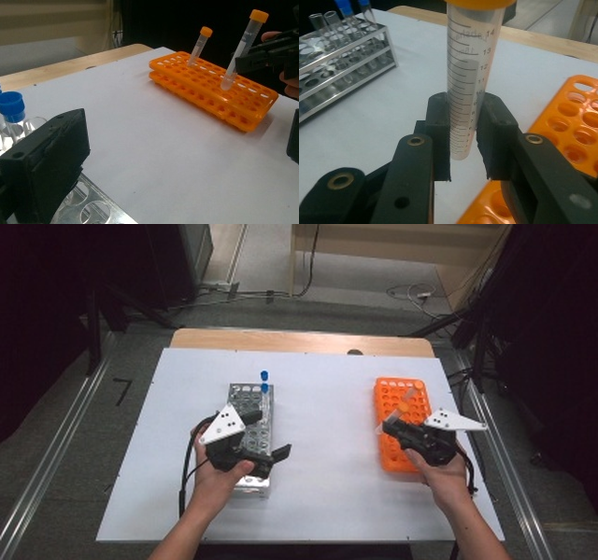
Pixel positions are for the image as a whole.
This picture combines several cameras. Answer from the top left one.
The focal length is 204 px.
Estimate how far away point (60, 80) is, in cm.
39.7
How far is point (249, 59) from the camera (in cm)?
27.6
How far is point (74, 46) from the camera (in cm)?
213.9
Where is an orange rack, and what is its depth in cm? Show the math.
Position in the image: (211, 86)
Edges: (154, 59), (265, 114)
Apparent span = sqrt((265 - 154)^2 + (114 - 59)^2) = 124 px
True span ≈ 24.2 cm
Distance from the camera = focal length * true span / apparent span = 204 * 24.2 / 124 = 39.8 cm
